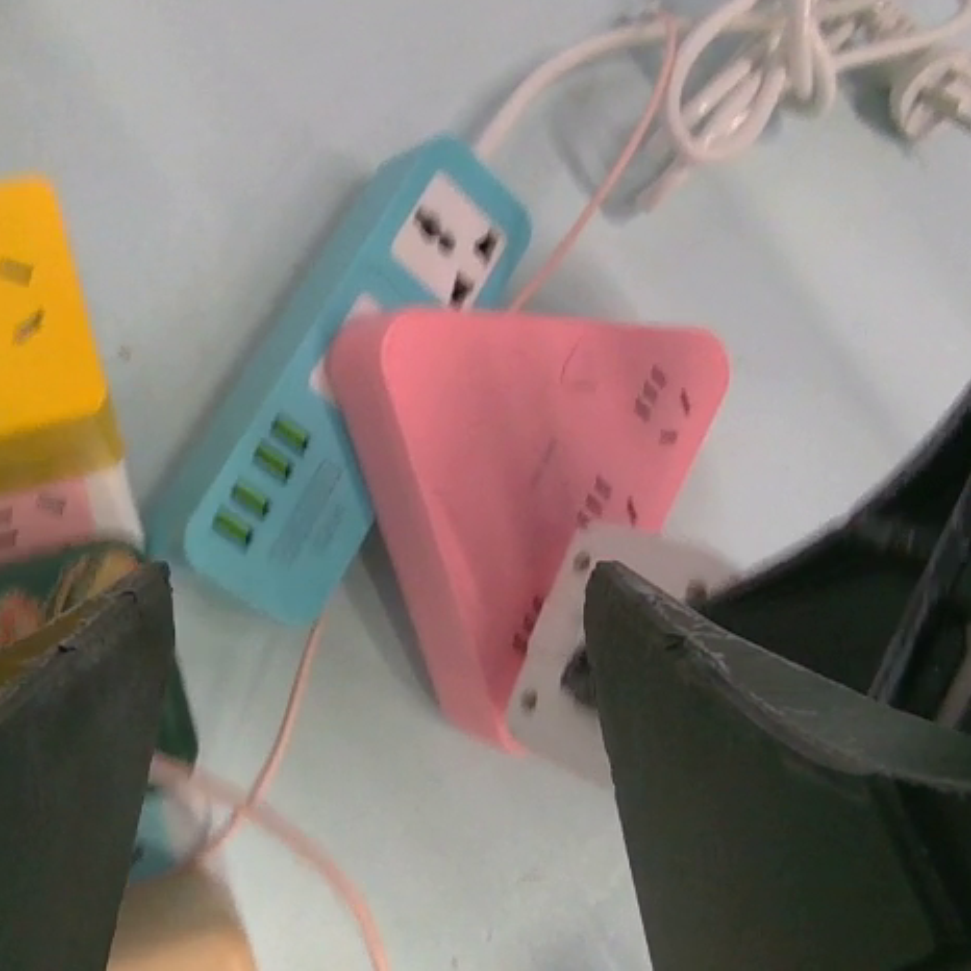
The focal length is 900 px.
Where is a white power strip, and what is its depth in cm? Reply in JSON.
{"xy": [553, 721], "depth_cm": 22.6}
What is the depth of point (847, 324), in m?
0.357
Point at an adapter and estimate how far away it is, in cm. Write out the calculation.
Pixel: (530, 417)
Endpoints: (498, 745), (532, 315)
Size in pixels = sqrt((532 - 498)**2 + (745 - 315)**2) = 431 px
Actual size ~ 12.5 cm
Distance from the camera = focal length * actual size / size in pixels = 900 * 12.5 / 431 = 26.1 cm
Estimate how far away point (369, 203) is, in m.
0.291
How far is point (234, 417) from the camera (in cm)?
26.5
